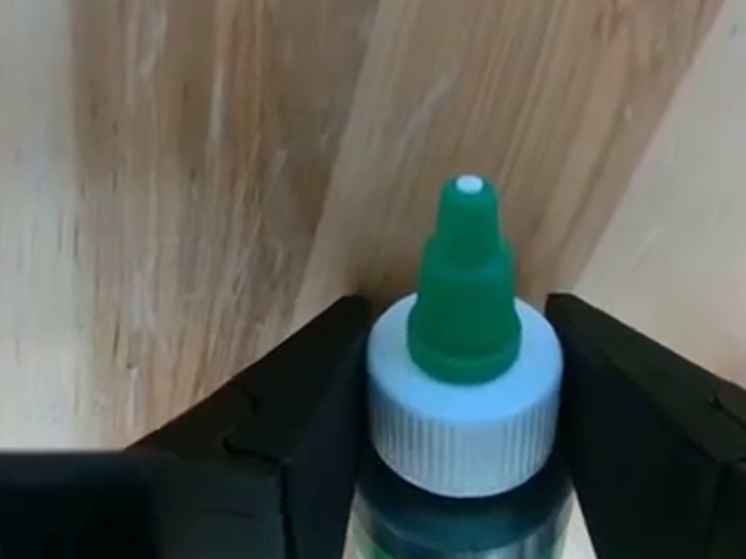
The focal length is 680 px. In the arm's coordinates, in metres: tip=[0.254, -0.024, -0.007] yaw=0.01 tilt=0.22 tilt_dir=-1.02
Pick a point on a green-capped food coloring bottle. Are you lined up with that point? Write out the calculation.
Green-capped food coloring bottle: at (463, 377)
Spot straight below the gripper: (462, 328)
Gap right in the picture: about -0.004 m
Gap up in the picture: about 0.010 m, after correcting for the viewing angle (in raw pixels, the point is below the landing spot)
Picture right, in the arm's axes = (cos(yaw), sin(yaw)) = (cos(0.01), sin(0.01)) = (1.000, 0.010)
Picture up, in the arm's axes = (-sin(yaw), cos(yaw)) = (-0.010, 1.000)
Move = gap right * picture right + gap up * picture up = -0.004 * (1.000, 0.010) + 0.010 * (-0.010, 1.000) = (-0.004, 0.010) m
New position = tip + move = (0.254, -0.024) + (-0.004, 0.010) = (0.250, -0.014) m
Length of the move = sqrt((-0.004)^2 + 0.010^2) = 0.011 m
Lined up (within 0.02 m)? 0.011 < 0.02, so yes
